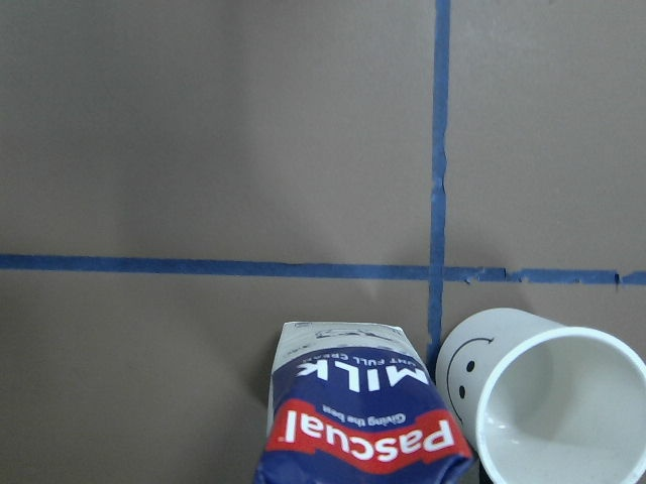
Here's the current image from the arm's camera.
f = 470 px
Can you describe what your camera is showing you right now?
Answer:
I see a brownish-grey surface divided by blue tape lines, with an upside-down-looking Pascual milk carton at the bottom and a white cup with a simple face drawn on it lying at the lower right.
How far away from the viewer does the spot at (495, 117) sit in cm? Leave out the unit.
Answer:
30.7
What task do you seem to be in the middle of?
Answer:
I seem to be handling or sorting everyday items on a surface marked off with tape, though the exact task isn't clear.
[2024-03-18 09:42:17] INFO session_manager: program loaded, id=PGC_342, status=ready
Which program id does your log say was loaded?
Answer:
The log says the loaded program id was PGC_342.
